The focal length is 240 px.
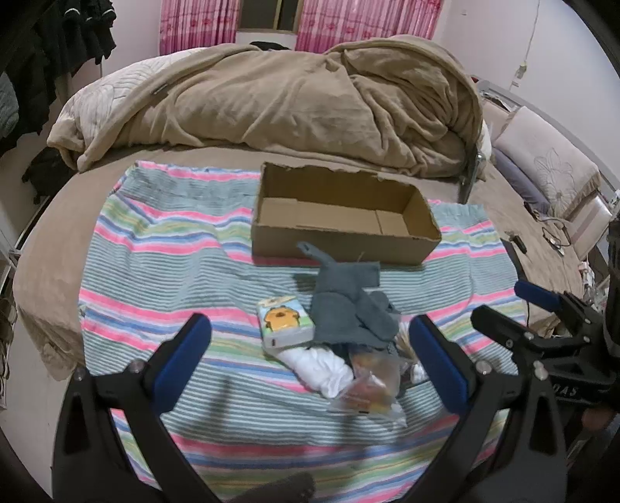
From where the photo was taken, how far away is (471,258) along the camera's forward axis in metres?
0.388

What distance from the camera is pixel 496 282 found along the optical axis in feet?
1.202

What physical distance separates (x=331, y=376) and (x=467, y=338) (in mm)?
194

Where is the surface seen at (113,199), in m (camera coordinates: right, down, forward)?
(-0.300, -0.079, 0.268)

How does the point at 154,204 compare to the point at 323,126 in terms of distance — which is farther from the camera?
the point at 323,126

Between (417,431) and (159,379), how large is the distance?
0.835 ft

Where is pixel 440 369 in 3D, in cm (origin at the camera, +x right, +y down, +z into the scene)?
(4.8, 4.4, 7.0)

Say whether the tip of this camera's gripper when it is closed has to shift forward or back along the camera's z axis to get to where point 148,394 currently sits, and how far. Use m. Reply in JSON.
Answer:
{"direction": "back", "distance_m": 0.075}

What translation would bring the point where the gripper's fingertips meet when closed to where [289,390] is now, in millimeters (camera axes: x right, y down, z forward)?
(-17, 91, 57)

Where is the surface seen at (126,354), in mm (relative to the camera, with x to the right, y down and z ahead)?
(-211, 120, 195)

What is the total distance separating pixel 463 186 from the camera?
0.644 metres

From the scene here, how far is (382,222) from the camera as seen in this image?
1.264ft

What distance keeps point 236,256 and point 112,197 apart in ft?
0.755

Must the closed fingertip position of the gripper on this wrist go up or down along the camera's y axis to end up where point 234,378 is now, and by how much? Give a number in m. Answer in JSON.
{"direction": "down", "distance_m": 0.077}

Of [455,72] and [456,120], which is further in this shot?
[456,120]

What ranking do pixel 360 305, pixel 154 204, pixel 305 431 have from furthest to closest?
pixel 154 204 > pixel 360 305 > pixel 305 431

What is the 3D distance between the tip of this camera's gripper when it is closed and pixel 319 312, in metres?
0.101

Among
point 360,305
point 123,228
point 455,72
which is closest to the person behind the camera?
point 360,305

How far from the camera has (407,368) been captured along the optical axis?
213mm

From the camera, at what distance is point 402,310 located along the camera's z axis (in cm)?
29.7

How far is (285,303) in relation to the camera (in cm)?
24.3

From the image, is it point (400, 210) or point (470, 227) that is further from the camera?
point (470, 227)

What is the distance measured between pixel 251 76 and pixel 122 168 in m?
0.396

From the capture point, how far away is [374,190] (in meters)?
0.372

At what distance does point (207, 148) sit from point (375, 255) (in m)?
0.462

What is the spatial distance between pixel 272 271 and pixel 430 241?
21.3cm

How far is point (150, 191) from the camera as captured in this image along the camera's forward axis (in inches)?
12.82
